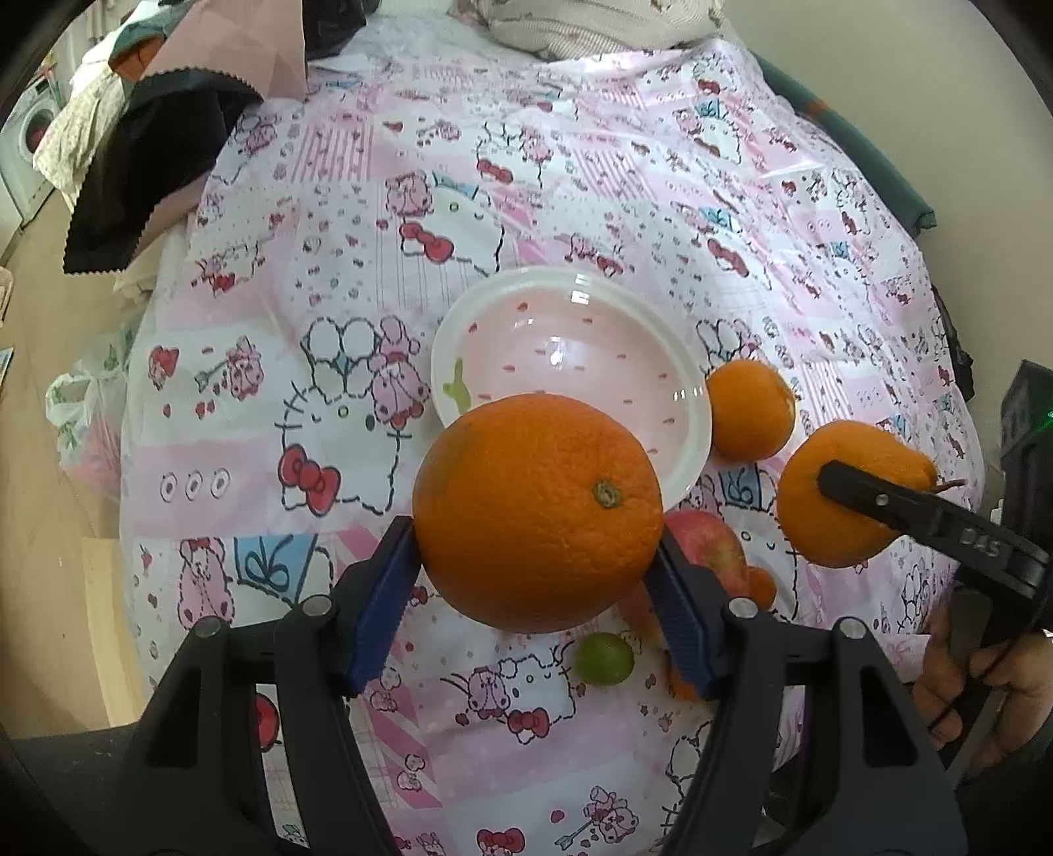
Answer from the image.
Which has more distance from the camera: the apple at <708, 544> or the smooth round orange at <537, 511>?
apple
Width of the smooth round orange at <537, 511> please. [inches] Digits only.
2.4
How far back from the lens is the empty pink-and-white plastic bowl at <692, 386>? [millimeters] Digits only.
293
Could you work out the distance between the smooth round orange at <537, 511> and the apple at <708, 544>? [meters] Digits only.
0.154
